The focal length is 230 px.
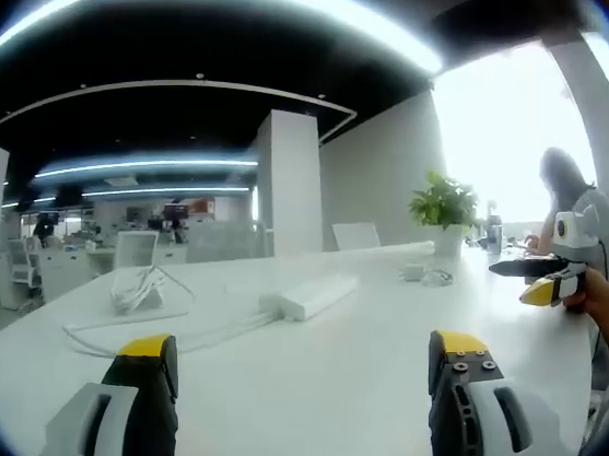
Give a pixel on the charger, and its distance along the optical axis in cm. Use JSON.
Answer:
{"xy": [417, 273], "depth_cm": 47.8}

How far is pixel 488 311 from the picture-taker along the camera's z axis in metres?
0.25

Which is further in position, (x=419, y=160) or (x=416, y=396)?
(x=419, y=160)

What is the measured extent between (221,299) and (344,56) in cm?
248.5

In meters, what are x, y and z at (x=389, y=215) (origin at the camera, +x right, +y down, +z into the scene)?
(0.970, -0.137, 2.519)

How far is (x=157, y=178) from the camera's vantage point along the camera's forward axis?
394.9cm

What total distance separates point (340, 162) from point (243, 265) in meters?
2.93

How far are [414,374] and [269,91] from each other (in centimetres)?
307.9

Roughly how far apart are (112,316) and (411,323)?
433 millimetres

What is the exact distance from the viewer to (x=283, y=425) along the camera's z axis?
114 millimetres

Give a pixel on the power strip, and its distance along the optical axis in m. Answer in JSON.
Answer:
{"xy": [309, 296], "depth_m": 0.329}

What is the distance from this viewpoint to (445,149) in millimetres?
1825

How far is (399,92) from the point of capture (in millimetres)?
2242

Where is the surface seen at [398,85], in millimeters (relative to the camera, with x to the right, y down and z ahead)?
(1116, -1665, 2192)

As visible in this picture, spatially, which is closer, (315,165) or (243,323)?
(243,323)

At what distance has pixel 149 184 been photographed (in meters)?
3.87

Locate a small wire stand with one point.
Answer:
(140,289)

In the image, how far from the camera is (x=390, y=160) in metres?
2.47

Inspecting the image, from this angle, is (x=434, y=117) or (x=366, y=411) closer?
(x=366, y=411)

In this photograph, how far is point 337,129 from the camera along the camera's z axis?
3.38 metres
